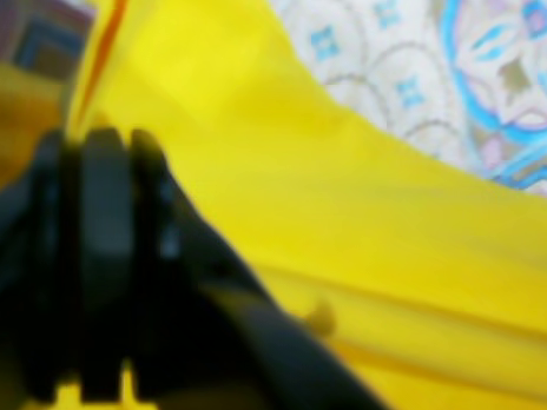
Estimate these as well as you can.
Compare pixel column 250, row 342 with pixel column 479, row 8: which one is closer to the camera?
pixel column 250, row 342

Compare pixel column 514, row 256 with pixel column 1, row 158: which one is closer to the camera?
pixel column 1, row 158

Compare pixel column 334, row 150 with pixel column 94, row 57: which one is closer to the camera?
pixel column 94, row 57

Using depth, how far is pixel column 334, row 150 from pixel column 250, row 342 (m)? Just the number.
0.141

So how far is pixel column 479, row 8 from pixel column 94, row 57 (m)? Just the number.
0.156

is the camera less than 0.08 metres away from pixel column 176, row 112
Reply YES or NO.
NO

